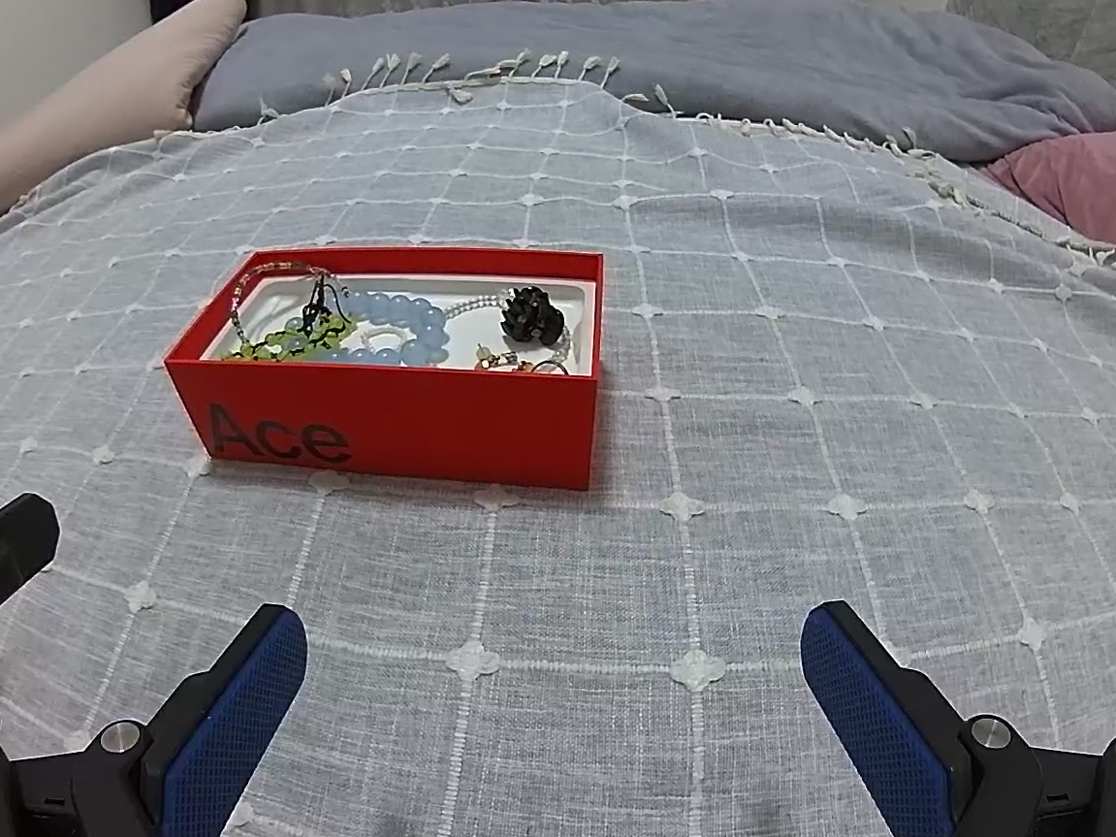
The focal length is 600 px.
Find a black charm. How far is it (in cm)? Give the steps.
Location: (533, 317)
Edge pixels: (505, 311), (563, 319)
Size in pixels = sqrt((563 - 505)**2 + (319 - 311)**2) = 59 px
Real size ~ 2.4 cm
Depth = focal length * real size / size in pixels = 600 * 2.4 / 59 = 24.4 cm
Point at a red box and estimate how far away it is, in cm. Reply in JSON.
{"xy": [356, 417], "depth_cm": 22.1}
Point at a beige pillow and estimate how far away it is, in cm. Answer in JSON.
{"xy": [135, 93], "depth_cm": 59.9}
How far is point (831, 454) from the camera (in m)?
0.25
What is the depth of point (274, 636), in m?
0.09
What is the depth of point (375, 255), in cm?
27.1
